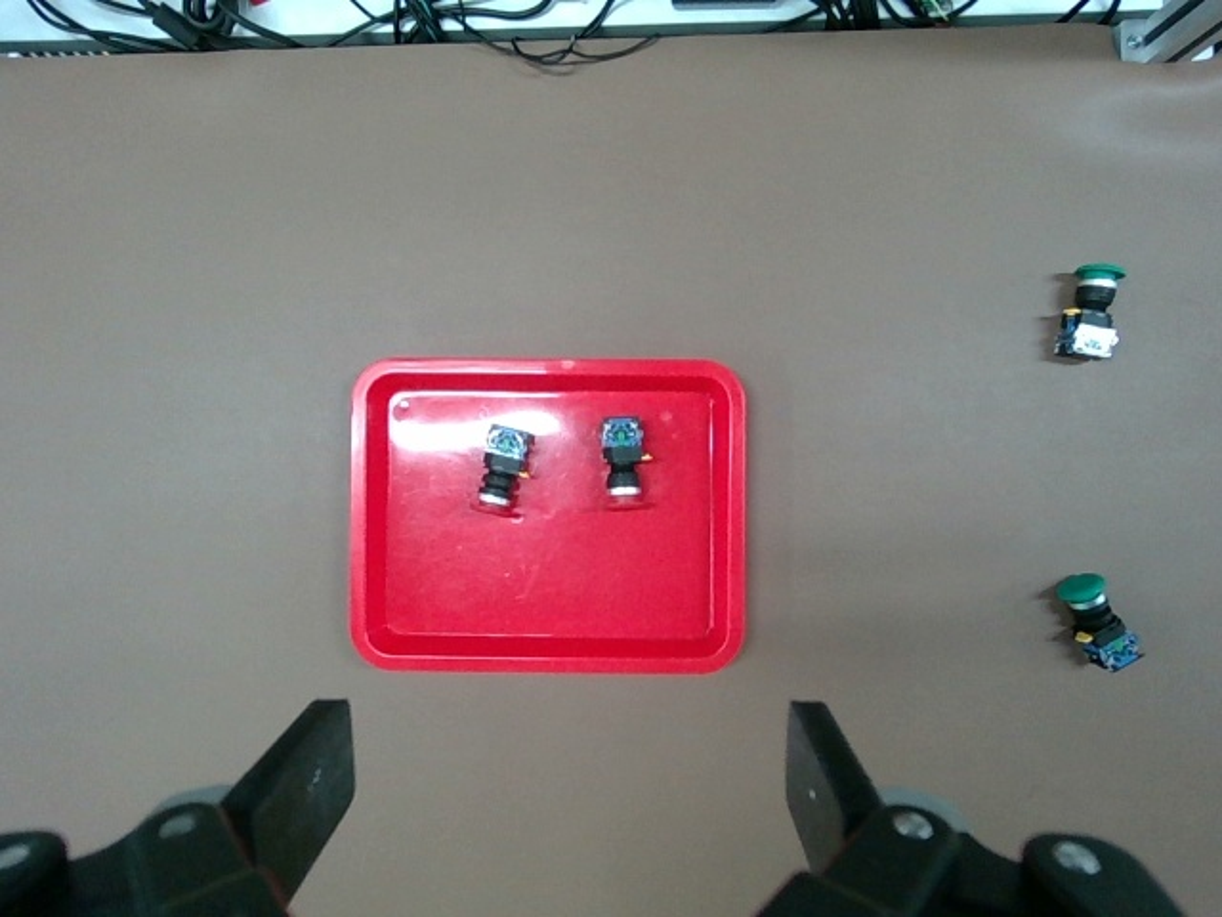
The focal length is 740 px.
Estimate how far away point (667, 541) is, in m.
0.65
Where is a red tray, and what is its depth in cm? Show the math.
Location: (566, 583)
Edge pixels: (352, 515), (743, 515)
Apparent span = 743 - 352 = 391 px
Actual span ≈ 33.2 cm
Depth = focal length · actual span / apparent span = 740 · 33.2 / 391 = 62.8 cm
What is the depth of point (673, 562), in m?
0.65
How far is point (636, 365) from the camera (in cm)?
62.8
